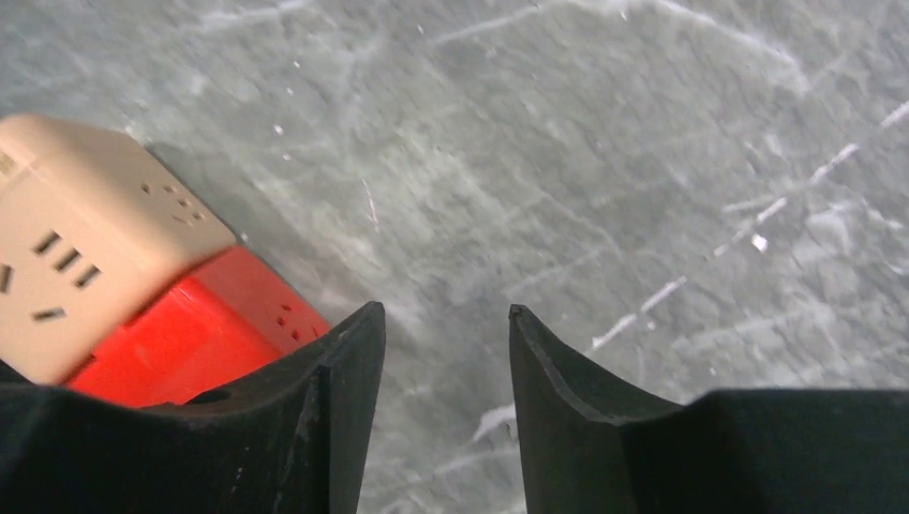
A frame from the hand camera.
I need the distance between the fingertips and the red plug at (232, 320). I need it in centimeters. Number only. 6.1
Align with the beige socket at (108, 229): left or right? left
So how far away from us is the beige socket at (108, 229) in this picture in centimeters? Number only. 12.5
